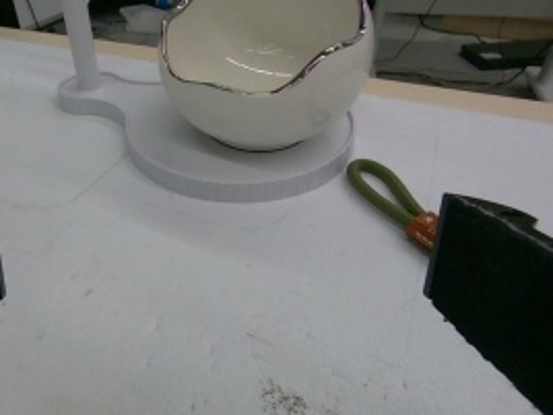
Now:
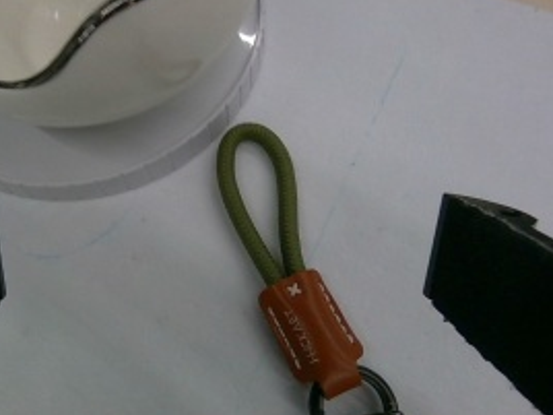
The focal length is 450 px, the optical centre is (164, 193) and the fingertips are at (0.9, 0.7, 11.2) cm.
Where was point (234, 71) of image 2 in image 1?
[343, 137]
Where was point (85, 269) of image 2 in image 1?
[278, 233]
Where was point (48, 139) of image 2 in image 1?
[228, 162]
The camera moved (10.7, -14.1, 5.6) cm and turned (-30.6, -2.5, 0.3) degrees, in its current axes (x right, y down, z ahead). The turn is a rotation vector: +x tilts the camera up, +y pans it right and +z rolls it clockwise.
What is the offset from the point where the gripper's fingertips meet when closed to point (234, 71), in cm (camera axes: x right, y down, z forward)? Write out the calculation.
Same point in image 1: (343, 137)
Lens distortion: small
With the camera's turn undone = (343, 137) rotated by (30.6, 2.5, -0.3) degrees = (415, -161)
Disparity in y = -161 - 71 = -232 px
Pixels from centre = -161 - 193 = -354 px
Depth = (focal length * move down - pixels from centre * move ahead) / disparity = (450 * (-14.1) - (-354) * 5.6) / (-232) = (-6345 - (-1982.4)) / (-232) = -4362.6 / (-232) = 18.8 cm
Right of the camera = (x - centre x) * depth / focal length = (234 - 164) * 18.8 / 450 = 2.9 cm
Down from the camera = (y - centre y) * depth / focal length = (71 - 193) * 18.8 / 450 = -5.1 cm
Offset = (right, down, depth) - fingertips = (2.9, -5.1, 18.8) - (0.9, 0.7, 11.2) = (2.0, -5.8, 7.6) cm
Between the fingers? no
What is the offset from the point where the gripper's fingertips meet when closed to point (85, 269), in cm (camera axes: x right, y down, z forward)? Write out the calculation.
Same point in image 1: (278, 233)
Lens distortion: small
With the camera's turn undone = (278, 233) rotated by (30.6, 2.5, -0.3) degrees = (312, -24)
Disparity in y = -24 - 269 = -293 px
Pixels from centre = -24 - 193 = -217 px
Depth = (focal length * move down - pixels from centre * move ahead) / disparity = (450 * (-14.1) - (-217) * 5.6) / (-293) = (-6345 - (-1215.2)) / (-293) = -5129.8 / (-293) = 17.5 cm
Right of the camera = (x - centre x) * depth / focal length = (85 - 164) * 17.5 / 450 = -3.1 cm
Down from the camera = (y - centre y) * depth / focal length = (269 - 193) * 17.5 / 450 = 3.0 cm
Offset = (right, down, depth) - fingertips = (-3.1, 3.0, 17.5) - (0.9, 0.7, 11.2) = (-4.0, 2.3, 6.3) cm
Between the fingers? no
